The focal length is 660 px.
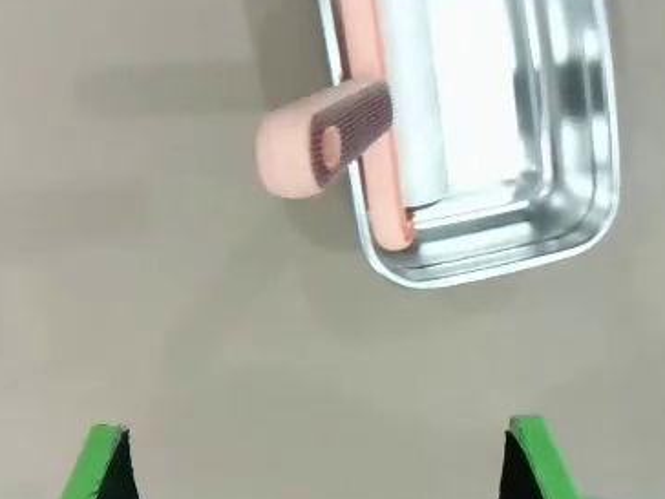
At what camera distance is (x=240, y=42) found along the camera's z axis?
306 mm

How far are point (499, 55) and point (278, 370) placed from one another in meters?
0.205

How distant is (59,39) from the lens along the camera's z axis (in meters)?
0.291

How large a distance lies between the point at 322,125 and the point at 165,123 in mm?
162

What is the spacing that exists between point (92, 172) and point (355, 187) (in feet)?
0.436

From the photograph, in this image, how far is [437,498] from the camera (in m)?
0.402

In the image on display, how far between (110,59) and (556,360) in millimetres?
303

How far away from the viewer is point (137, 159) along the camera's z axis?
31.4cm

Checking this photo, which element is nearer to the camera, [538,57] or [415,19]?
[415,19]

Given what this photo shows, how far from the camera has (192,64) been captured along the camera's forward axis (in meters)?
0.305

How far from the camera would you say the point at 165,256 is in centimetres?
33.0

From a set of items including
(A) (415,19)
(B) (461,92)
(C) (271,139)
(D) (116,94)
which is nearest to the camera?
(C) (271,139)

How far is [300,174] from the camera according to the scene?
16.7 cm

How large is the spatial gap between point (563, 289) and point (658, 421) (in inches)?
5.57

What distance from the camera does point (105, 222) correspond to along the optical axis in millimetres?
320

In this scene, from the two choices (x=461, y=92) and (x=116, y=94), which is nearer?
(x=116, y=94)

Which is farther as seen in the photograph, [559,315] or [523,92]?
[559,315]

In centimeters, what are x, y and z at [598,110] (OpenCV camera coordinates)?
(12.6, -6.5, 29.3)

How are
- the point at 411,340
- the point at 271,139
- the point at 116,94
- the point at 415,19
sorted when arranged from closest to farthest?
the point at 271,139 → the point at 415,19 → the point at 116,94 → the point at 411,340

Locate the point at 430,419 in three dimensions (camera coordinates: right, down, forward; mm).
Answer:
(58, 101, 383)

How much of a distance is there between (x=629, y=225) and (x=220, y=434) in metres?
0.267

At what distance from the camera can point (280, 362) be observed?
35.7cm

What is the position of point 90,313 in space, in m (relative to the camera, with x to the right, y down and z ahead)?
(-0.127, 0.034, 0.332)
